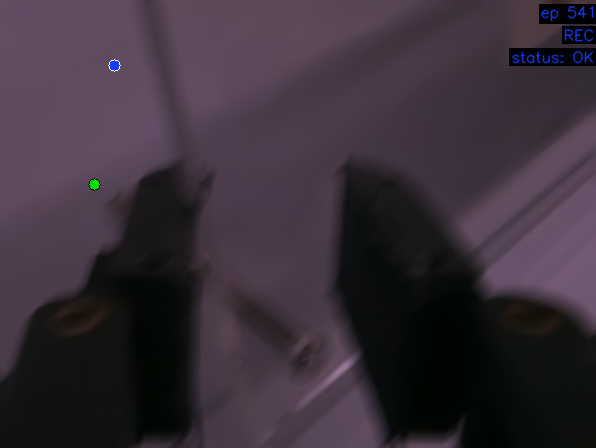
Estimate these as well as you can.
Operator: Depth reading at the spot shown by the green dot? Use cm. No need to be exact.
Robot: 16 cm
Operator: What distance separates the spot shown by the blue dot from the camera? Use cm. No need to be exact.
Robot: 18 cm
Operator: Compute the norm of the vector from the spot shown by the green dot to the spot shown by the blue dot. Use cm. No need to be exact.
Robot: 4 cm
